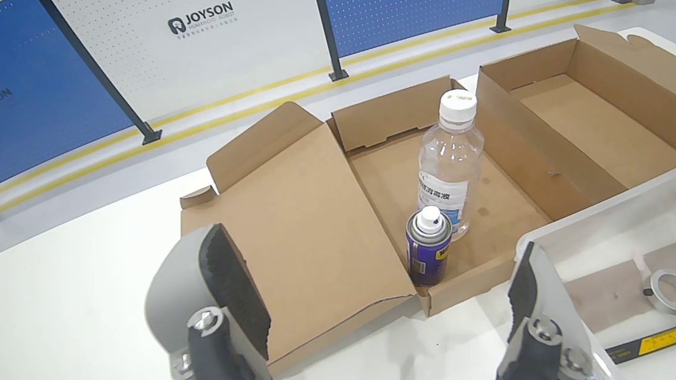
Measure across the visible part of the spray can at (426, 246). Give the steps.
True span ~ 4.0 cm
Edge pixels: (406, 246), (448, 246)
Apparent span = 448 - 406 = 42 px
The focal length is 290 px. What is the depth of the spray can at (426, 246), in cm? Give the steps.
Depth = focal length * true span / apparent span = 290 * 4.0 / 42 = 27.6 cm
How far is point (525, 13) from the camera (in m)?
2.451
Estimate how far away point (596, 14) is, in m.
2.351
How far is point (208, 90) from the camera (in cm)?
206.3
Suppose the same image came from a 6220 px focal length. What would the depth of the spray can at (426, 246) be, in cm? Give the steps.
Depth = focal length * true span / apparent span = 6220 * 4.0 / 42 = 592.4 cm
